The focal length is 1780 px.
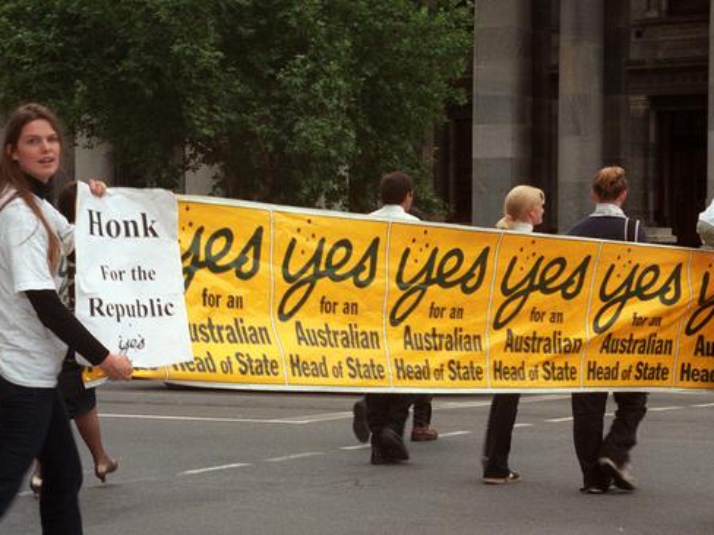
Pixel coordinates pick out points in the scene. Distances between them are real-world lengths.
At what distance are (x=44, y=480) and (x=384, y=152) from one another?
1023 inches

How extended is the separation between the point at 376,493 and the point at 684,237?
33358 mm

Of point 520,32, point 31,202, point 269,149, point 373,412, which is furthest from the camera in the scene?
point 520,32

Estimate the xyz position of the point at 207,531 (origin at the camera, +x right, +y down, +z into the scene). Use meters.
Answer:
(-0.81, 1.42, 9.57)

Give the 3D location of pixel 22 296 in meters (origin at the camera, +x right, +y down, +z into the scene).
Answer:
(-1.27, 0.11, 6.77)

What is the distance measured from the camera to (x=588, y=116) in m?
37.7

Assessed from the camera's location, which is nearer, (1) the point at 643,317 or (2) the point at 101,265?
(2) the point at 101,265

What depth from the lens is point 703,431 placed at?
15.2 metres

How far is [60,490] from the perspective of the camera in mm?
6786

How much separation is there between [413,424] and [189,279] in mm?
5510

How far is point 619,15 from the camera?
133ft

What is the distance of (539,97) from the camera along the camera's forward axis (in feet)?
146

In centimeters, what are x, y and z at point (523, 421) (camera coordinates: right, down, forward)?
(155, 144, 1655)

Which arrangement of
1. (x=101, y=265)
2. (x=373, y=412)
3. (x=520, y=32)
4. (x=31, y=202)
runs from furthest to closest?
(x=520, y=32) → (x=373, y=412) → (x=101, y=265) → (x=31, y=202)

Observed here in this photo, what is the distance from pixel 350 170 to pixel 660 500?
2234cm

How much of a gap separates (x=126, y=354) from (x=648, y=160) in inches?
1453

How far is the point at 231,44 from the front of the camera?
30697 mm

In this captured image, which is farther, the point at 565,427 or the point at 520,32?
the point at 520,32

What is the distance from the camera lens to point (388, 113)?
32496 millimetres

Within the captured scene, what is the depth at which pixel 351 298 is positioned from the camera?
10165 millimetres

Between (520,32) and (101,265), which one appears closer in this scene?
(101,265)

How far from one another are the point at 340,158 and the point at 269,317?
20572 mm

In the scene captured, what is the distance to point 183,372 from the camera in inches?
351
